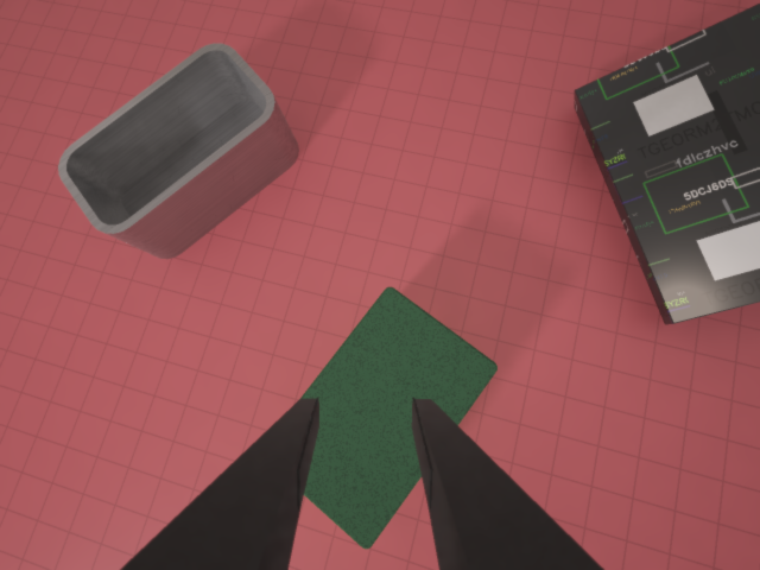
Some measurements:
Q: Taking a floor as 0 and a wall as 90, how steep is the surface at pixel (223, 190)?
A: About 90 degrees
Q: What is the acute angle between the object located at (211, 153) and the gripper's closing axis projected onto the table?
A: About 40 degrees
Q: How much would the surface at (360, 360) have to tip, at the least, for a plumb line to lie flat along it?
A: About 90 degrees
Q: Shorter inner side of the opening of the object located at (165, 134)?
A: About 5 cm
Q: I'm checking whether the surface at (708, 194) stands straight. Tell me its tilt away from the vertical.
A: About 69 degrees
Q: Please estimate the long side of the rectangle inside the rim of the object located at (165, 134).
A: About 10 cm
